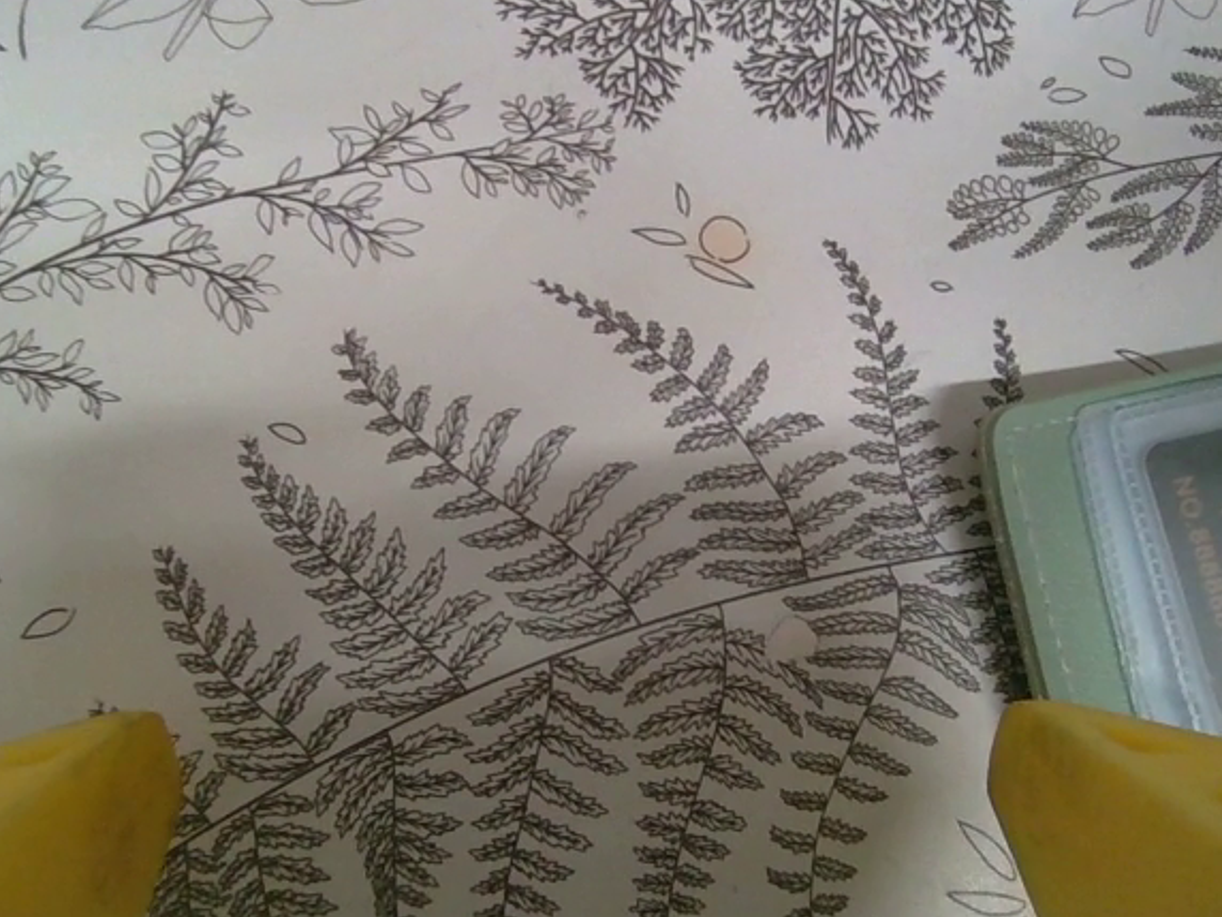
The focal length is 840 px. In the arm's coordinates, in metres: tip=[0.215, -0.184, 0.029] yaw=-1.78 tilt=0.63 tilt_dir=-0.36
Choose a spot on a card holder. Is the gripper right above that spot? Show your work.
Card holder: at (1045, 546)
Going straight down, the gripper lands at: (572, 719)
Gap right in the image ≈ 0.064 m
Gap up in the image ≈ 0.022 m
Image right, in the arm's axes = (cos(yaw), sin(yaw)) = (cos(-1.78), sin(-1.78)) = (-0.208, -0.978)
Image up, in the arm's axes = (-sin(yaw), cos(yaw)) = (0.978, -0.208)
Move = gap right × image right + gap up × image up = 0.064 × (-0.208, -0.978) + 0.022 × (0.978, -0.208) = (0.008, -0.067) m
New position = tip + move = (0.215, -0.184) + (0.008, -0.067) = (0.223, -0.251) m
Length of the move = √(0.008² + (-0.067)²) = 0.067 m
Lined up (within 0.02 m)? 0.067 ≥ 0.02, so no
